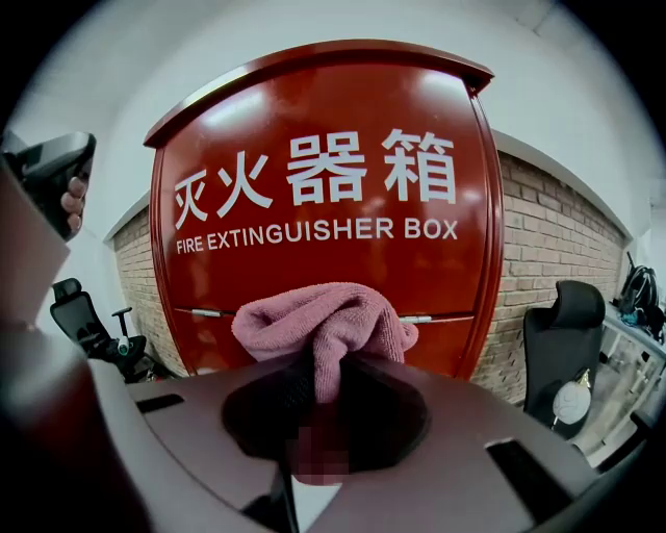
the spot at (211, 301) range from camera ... 0.11 m
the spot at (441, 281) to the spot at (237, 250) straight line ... 0.14 m
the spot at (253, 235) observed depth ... 0.09 m
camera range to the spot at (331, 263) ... 0.09 m
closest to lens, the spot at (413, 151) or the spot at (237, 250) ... the spot at (413, 151)
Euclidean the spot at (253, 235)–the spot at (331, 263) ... 0.05 m
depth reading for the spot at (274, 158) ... 0.08 m
